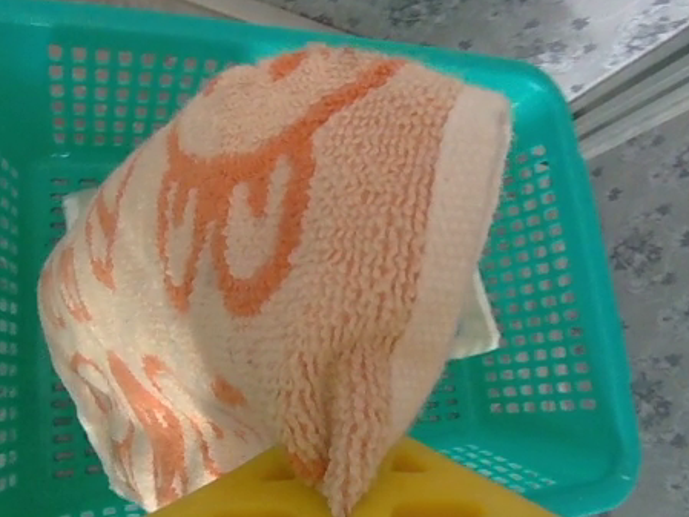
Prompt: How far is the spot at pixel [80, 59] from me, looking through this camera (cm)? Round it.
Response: about 28 cm

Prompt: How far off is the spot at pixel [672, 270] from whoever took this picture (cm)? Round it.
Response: about 45 cm

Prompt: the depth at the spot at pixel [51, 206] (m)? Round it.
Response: about 0.34 m

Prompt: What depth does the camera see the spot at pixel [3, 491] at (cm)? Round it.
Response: about 27 cm

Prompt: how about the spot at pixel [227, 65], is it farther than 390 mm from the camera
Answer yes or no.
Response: no

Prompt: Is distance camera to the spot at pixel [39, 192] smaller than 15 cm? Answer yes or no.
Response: no

